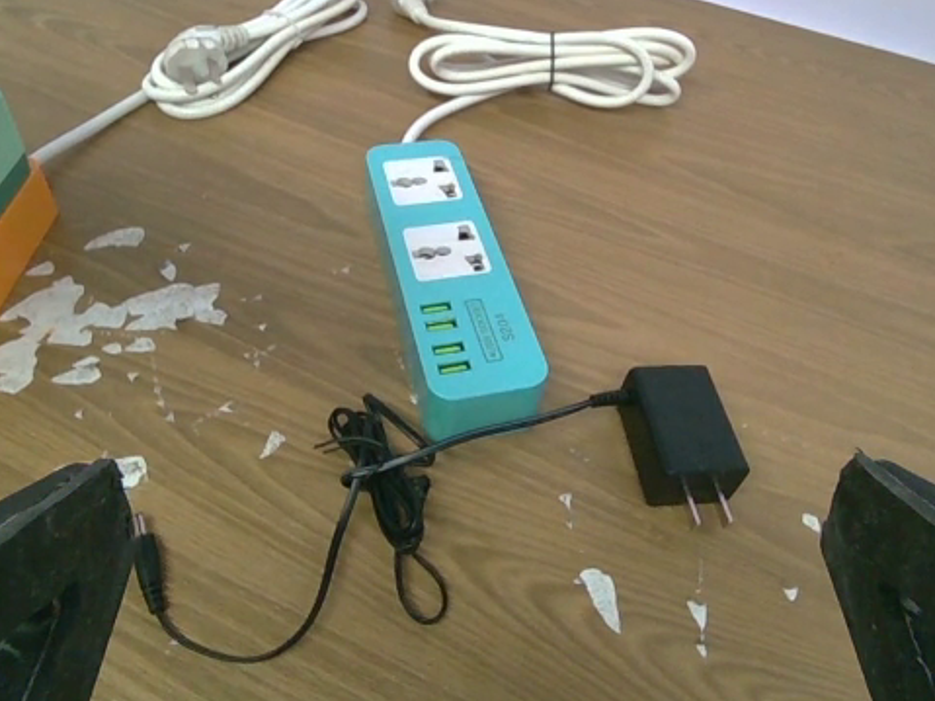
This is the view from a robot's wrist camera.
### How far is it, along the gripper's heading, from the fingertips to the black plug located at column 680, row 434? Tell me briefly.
Approx. 0.155 m.

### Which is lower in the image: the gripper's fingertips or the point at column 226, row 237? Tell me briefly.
In the image, the gripper's fingertips appear lower than the point at column 226, row 237.

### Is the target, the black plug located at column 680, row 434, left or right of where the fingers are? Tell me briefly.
right

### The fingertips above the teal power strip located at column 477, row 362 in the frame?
No.

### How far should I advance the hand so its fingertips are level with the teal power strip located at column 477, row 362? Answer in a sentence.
I'd say 0.176 m.

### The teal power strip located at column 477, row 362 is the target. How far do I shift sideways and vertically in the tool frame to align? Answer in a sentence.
Move the gripper 0.001 m left and 0.100 m down.

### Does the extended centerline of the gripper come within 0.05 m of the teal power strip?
no

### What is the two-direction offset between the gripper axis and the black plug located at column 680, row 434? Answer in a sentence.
The alignment correction needed for the black plug located at column 680, row 434 in the gripper's frame is 0.076 m right and 0.118 m down.

